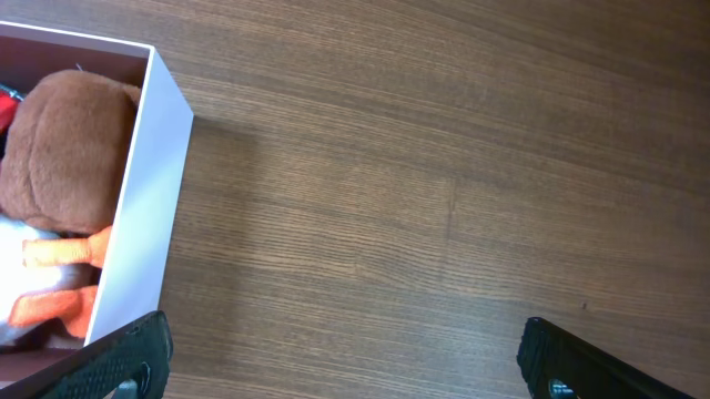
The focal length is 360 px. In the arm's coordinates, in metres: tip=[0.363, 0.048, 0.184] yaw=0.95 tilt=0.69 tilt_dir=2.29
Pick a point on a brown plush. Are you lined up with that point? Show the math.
Brown plush: at (70, 131)
Going straight down, the gripper lands at: (306, 301)
Gap right in the picture ≈ -0.142 m
Gap up in the picture ≈ 0.095 m
Picture right, in the arm's axes = (cos(yaw), sin(yaw)) = (cos(0.95), sin(0.95)) = (0.582, 0.813)
Picture up, in the arm's axes = (-sin(yaw), cos(yaw)) = (-0.813, 0.582)
Move = gap right * picture right + gap up * picture up = -0.142 * (0.582, 0.813) + 0.095 * (-0.813, 0.582) = (-0.160, -0.060) m
Target = tip + move = (0.363, 0.048) + (-0.160, -0.060) = (0.203, -0.012) m
Length of the move = sqrt((-0.160)^2 + (-0.060)^2) = 0.171 m
Lined up (within 0.02 m)? 0.171 >= 0.02, so no
